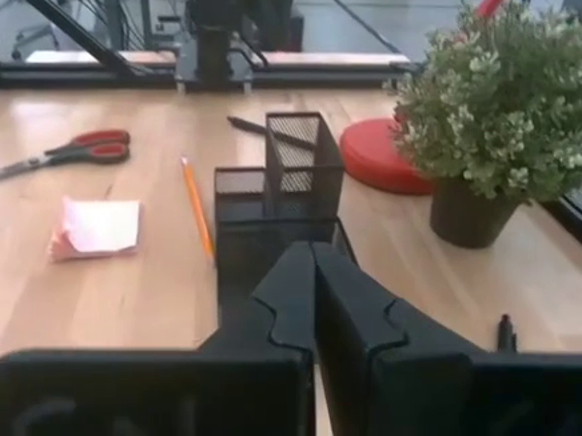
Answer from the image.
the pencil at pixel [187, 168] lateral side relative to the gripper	left
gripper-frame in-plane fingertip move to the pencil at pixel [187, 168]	left 4.0 in, then down 3.7 in
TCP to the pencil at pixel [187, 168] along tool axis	15.3 in
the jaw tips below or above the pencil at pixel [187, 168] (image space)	below
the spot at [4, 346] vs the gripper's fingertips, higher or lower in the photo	lower
